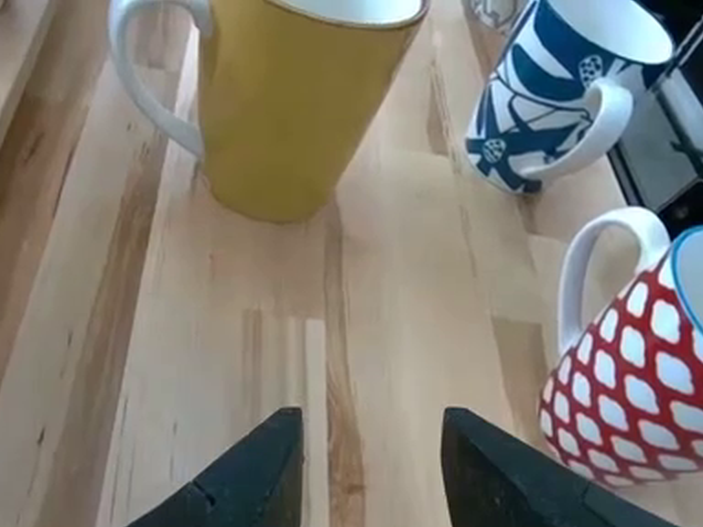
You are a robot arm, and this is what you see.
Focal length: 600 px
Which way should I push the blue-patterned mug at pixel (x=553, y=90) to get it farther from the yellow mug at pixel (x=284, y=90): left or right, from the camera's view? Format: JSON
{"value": "right"}
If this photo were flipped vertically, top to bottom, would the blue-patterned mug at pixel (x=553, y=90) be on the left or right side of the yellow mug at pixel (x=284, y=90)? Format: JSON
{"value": "right"}
